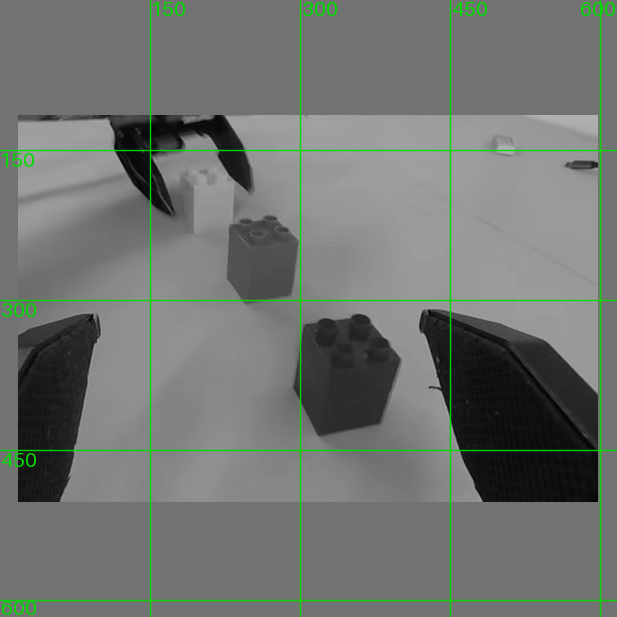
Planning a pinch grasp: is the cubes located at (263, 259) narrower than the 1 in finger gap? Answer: No
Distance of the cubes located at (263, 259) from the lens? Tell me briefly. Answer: Somewhere near 10.4 in.
